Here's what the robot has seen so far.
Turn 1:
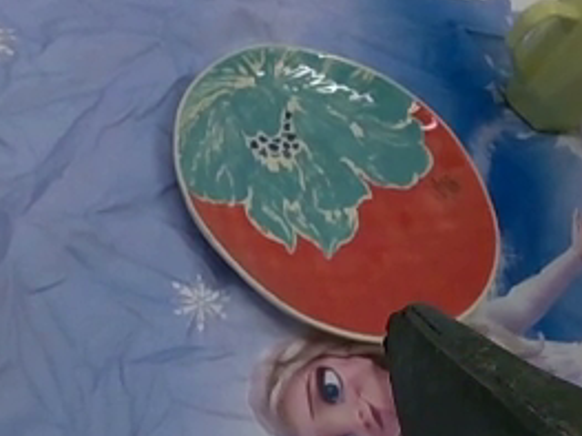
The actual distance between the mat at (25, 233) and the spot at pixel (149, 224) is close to 6.8 cm.
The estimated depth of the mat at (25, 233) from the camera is 42.3 cm.
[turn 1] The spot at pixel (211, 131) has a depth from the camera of 51.4 cm.
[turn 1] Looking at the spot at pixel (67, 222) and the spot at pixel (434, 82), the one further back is the spot at pixel (434, 82).
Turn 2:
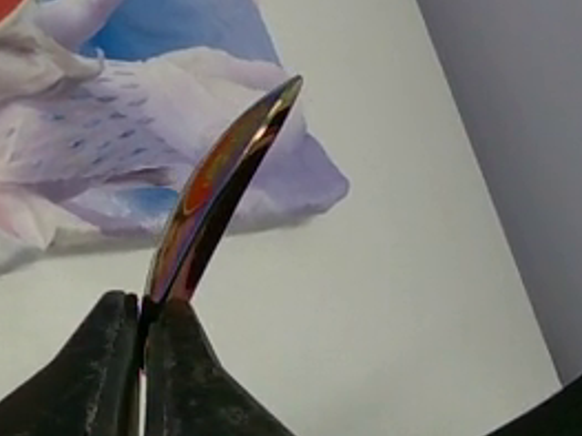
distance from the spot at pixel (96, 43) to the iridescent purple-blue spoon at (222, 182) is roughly 30.0 cm
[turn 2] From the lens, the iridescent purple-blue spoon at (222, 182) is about 12.7 cm away.
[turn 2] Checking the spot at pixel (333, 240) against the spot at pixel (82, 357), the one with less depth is the spot at pixel (82, 357).
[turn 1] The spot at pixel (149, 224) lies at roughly 46.0 cm from the camera.
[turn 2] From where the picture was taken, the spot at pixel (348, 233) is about 54.6 cm away.
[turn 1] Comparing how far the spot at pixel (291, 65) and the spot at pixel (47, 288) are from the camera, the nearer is the spot at pixel (47, 288).
